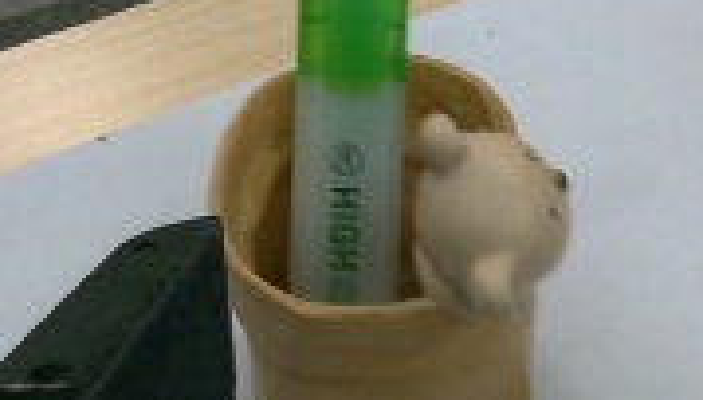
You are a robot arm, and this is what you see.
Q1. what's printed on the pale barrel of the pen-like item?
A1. Green lettering reading "HIGH"

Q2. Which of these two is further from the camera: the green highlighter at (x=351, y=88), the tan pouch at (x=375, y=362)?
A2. I'd go with the green highlighter.

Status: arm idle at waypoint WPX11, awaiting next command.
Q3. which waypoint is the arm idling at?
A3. The arm is idling at waypoint WPX11.

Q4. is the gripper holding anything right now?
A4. No, it doesn't look like it's holding anything; only a dark jaw shows at the lower left, close to the tan holder.

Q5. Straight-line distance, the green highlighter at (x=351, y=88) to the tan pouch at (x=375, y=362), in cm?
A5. Approximately 6.1 cm.

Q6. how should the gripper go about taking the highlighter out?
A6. Grip it near its exposed upper end and pull straight up, keeping clear of the bear's head.

